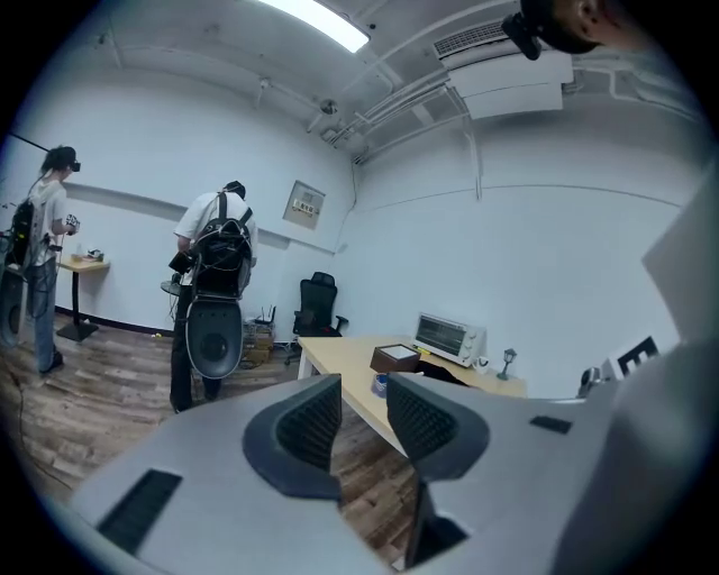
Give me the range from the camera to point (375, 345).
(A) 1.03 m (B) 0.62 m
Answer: (A)
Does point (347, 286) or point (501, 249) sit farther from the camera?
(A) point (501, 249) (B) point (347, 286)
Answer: (B)
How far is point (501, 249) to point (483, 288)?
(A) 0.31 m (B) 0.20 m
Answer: (A)
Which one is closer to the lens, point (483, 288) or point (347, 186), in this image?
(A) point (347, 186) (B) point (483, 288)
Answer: (B)
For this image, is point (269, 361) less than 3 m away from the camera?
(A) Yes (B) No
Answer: (A)
